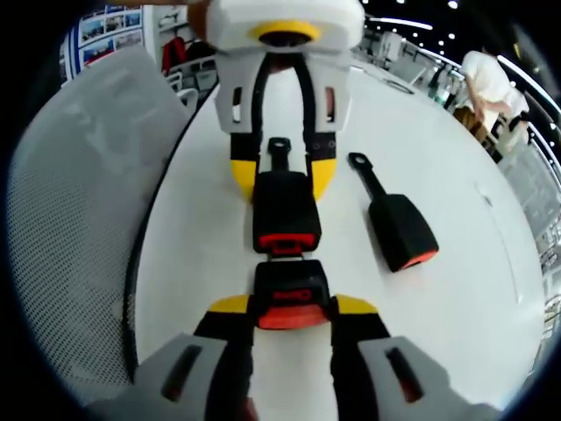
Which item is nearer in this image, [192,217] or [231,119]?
[231,119]

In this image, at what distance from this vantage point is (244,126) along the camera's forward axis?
0.121 m

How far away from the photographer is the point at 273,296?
0.105 metres

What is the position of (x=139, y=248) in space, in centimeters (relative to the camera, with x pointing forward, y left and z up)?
(13.8, 14.4, -3.4)

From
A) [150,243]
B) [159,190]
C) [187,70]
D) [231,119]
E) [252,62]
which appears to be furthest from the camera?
[187,70]

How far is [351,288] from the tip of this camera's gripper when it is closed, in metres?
0.050

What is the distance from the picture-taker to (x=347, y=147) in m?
0.241

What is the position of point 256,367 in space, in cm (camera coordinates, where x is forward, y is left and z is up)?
(9.8, 2.2, -11.0)

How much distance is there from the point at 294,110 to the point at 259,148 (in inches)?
8.33

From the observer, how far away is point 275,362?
0.334 ft

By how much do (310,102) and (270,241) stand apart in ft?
0.349

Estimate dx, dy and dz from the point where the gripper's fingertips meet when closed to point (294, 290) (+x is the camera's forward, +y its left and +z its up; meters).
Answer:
(-0.018, -0.001, 0.015)

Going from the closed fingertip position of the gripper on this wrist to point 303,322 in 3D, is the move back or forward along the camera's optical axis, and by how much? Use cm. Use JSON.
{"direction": "back", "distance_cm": 2.2}

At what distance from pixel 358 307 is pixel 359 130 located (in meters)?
0.287

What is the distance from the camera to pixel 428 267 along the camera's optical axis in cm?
14.9

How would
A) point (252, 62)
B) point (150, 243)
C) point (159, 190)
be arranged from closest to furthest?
point (252, 62), point (150, 243), point (159, 190)

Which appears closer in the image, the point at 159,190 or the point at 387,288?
the point at 387,288

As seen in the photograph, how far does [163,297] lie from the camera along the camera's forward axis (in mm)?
117

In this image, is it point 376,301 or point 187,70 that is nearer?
point 376,301

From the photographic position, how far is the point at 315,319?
0.341 ft

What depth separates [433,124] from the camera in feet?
1.340

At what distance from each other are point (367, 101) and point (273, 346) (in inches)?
20.52

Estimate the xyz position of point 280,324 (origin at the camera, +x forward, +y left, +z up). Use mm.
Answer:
(103, 4, -70)

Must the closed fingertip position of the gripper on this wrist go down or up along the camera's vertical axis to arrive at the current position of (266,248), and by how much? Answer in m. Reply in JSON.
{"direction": "up", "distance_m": 0.036}

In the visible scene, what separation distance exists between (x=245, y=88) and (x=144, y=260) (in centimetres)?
16.9

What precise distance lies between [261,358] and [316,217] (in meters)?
0.115

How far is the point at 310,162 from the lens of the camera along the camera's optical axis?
0.467 ft
